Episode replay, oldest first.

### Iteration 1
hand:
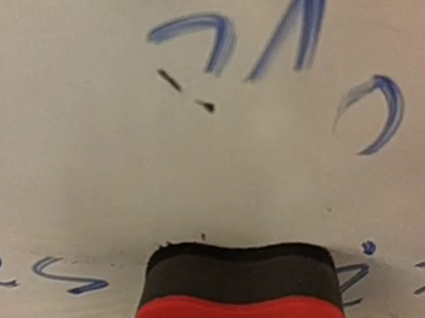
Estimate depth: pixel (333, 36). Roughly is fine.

Roughly 54 mm


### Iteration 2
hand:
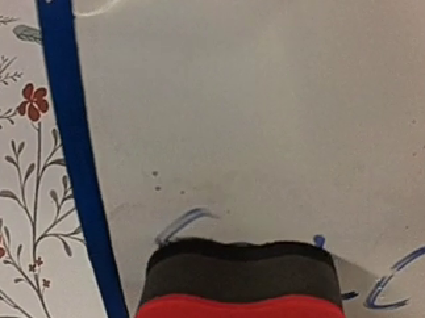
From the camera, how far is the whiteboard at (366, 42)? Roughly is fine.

Roughly 59 mm

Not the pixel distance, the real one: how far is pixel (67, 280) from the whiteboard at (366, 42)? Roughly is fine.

Roughly 188 mm


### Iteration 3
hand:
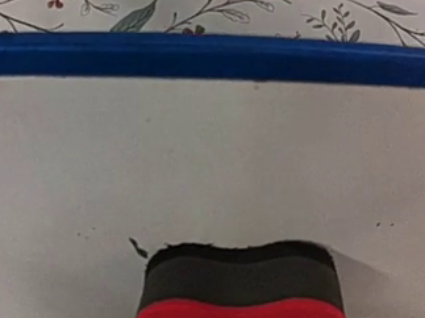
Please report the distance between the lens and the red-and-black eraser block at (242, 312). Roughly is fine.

Roughly 71 mm

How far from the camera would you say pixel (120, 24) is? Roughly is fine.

Roughly 243 mm


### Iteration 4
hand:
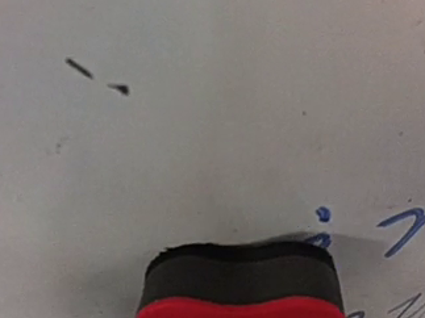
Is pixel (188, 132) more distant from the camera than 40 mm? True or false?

True

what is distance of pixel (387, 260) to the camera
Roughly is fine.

Roughly 99 mm

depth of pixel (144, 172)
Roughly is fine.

Roughly 69 mm

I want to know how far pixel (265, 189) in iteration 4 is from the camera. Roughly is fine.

Roughly 76 mm


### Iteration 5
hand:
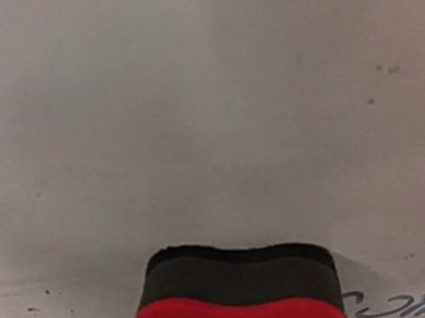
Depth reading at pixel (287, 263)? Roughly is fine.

Roughly 78 mm

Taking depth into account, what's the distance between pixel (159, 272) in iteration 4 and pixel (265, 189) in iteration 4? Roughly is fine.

Roughly 25 mm

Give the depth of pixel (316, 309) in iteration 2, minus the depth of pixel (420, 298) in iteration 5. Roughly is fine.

-34 mm

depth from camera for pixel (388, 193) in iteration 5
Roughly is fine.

Roughly 71 mm

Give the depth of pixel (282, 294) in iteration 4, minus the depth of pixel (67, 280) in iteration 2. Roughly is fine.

-133 mm

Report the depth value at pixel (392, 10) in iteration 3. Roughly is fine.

Roughly 258 mm

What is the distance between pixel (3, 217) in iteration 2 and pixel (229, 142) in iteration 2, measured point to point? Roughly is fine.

Roughly 181 mm

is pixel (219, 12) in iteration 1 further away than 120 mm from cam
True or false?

False

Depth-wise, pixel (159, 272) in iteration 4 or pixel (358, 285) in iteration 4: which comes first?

Pixel (159, 272) in iteration 4

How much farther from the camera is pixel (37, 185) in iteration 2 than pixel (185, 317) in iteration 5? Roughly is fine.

141 mm

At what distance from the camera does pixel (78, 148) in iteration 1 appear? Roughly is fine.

Roughly 69 mm

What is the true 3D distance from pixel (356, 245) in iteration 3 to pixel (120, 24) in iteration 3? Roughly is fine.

Roughly 200 mm

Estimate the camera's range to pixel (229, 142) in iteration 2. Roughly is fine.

Roughly 70 mm

